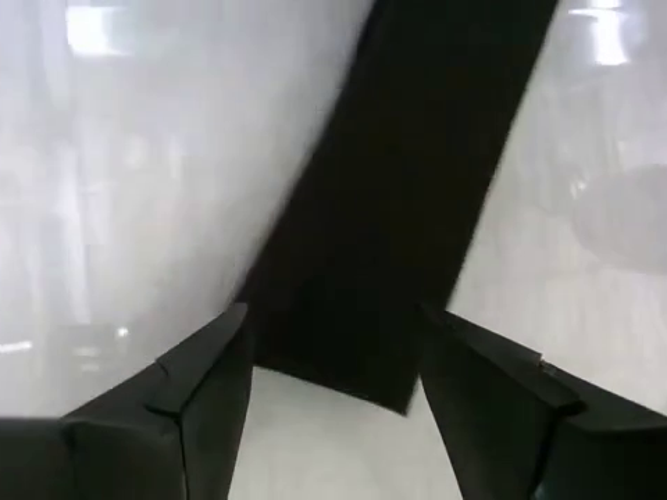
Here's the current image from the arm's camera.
quick q: the spot at pixel 102,295 farther from cam than the spot at pixel 191,470? Yes
nearer the camera? the spot at pixel 495,357 or the spot at pixel 410,349 The spot at pixel 495,357
Along the viewing direction, how far away is the spot at pixel 296,459? 14.4 centimetres
Distance from camera to the spot at pixel 353,443: does it exceed 20 centimetres? No
